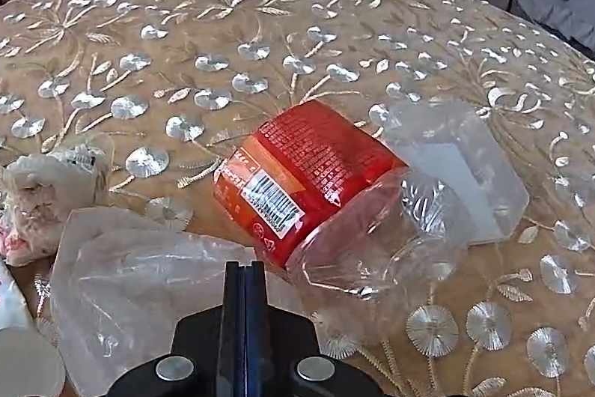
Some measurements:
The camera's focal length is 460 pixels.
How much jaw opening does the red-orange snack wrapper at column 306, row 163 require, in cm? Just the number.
6.7
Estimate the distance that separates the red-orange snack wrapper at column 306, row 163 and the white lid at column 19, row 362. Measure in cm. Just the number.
13.3
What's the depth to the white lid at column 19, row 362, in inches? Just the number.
4.9
